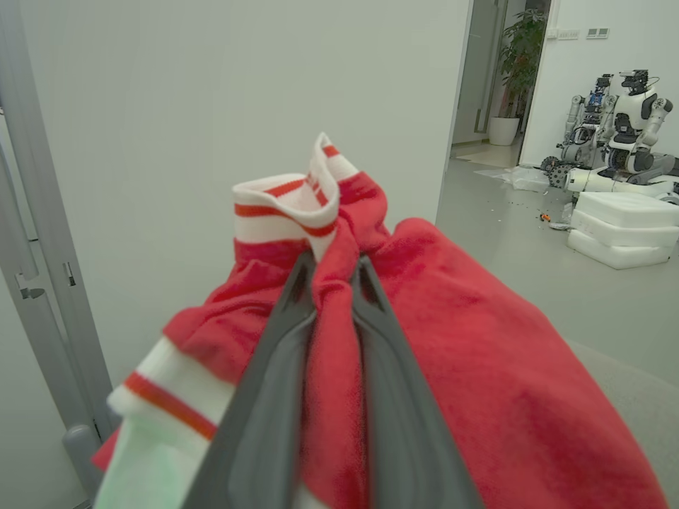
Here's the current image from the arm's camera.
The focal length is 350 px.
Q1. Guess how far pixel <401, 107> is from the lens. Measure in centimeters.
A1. Relative to the camera, pixel <401, 107> sits at a depth of 84.0 centimeters.

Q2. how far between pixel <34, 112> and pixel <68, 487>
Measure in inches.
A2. The vector from pixel <34, 112> to pixel <68, 487> has a length of 23.2 inches.

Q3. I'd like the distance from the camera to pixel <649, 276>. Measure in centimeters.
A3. The depth of pixel <649, 276> is 168.7 centimeters.

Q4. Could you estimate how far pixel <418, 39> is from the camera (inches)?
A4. Pixel <418, 39> has a depth from the camera of 31.7 inches.

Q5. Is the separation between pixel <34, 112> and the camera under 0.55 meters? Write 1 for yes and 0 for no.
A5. 1

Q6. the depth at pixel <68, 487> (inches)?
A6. Relative to the camera, pixel <68, 487> sits at a depth of 21.2 inches.

